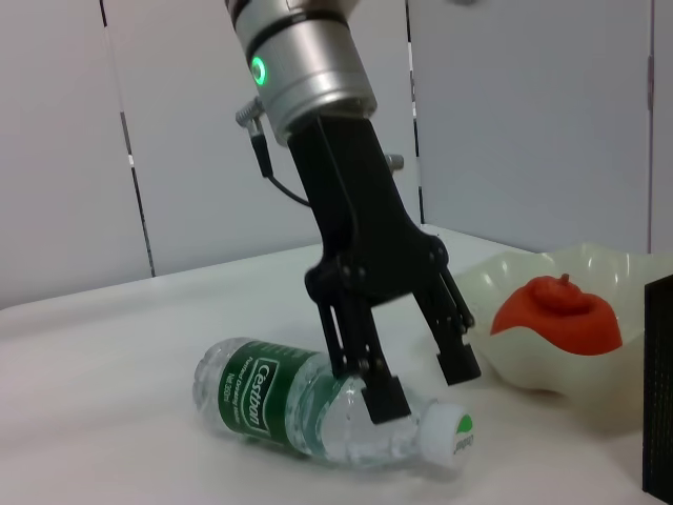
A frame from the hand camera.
Prompt: Is the point at (296, 251) in excess of 2 m from the lens? Yes or no?
Response: no

Prompt: How far is the point at (296, 251) to the point at (86, 110)? (in meters)
Response: 0.318

Prompt: As seen in the photo, which lies farther from the camera: the point at (172, 376) or the point at (86, 110)?
Response: point at (86, 110)

Prompt: Compute the depth of the point at (21, 402) in camera coordinates. (in meters)
Response: 0.505

Prompt: Estimate the camera's range to the point at (354, 188). (in meters)
Response: 0.298

Prompt: How far off is the point at (0, 242) from whoever took this picture? (in meters)
Response: 0.765

